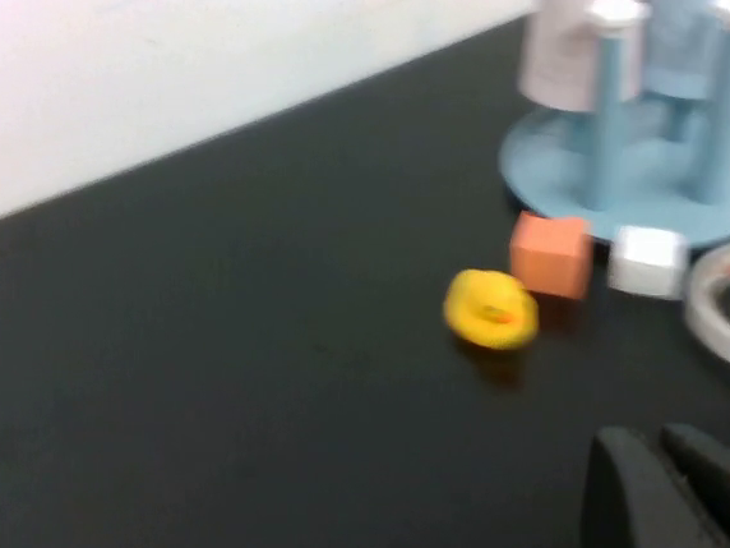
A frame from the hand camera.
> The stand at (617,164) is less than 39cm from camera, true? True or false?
False
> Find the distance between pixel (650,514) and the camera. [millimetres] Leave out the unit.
88
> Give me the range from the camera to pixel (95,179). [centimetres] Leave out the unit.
65.5
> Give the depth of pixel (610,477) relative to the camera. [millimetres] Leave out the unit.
104
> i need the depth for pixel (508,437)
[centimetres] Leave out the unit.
41.3
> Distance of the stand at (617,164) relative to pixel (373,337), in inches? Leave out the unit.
8.4
